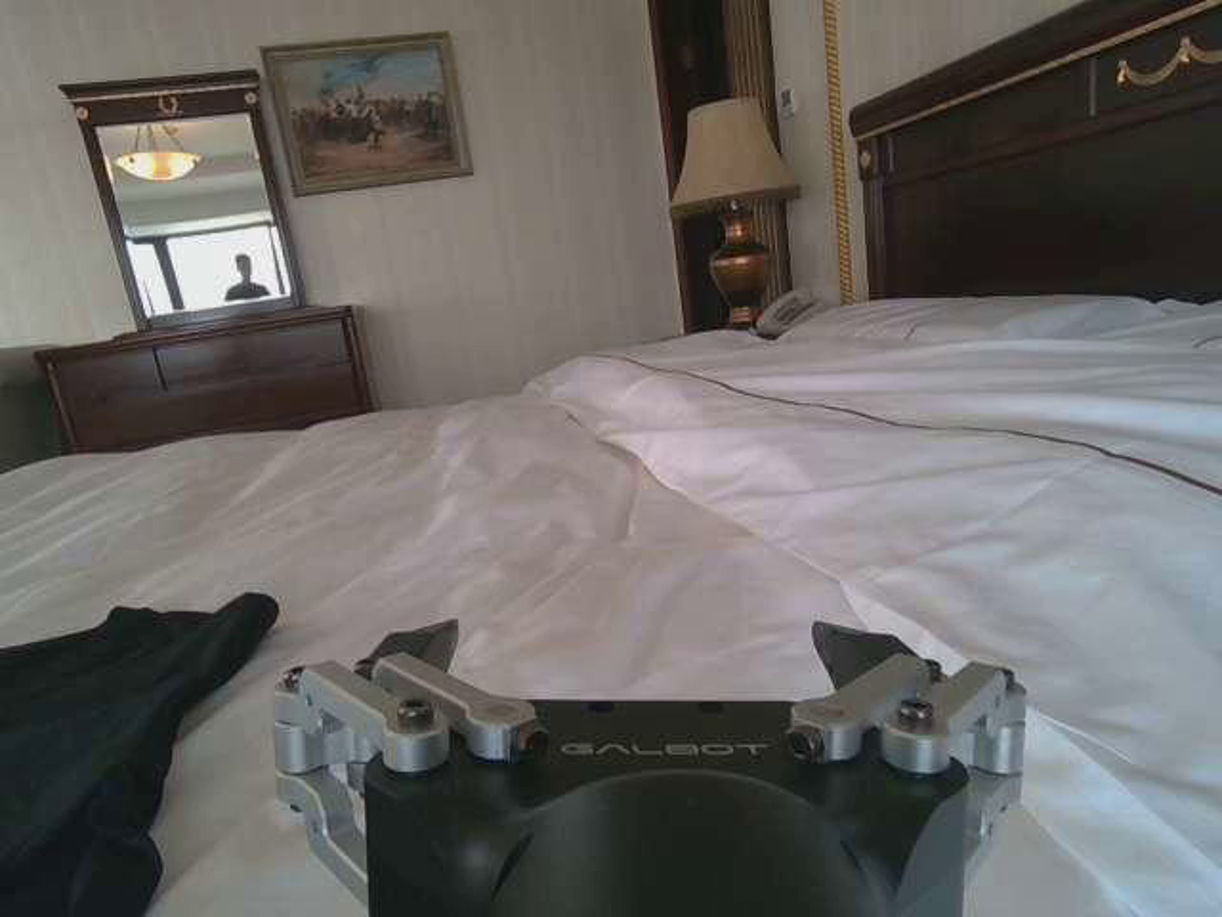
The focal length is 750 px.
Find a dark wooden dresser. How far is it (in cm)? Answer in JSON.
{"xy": [281, 371], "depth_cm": 300.1}
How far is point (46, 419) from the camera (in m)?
2.98
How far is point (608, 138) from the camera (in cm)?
359.9
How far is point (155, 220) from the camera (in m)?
3.18
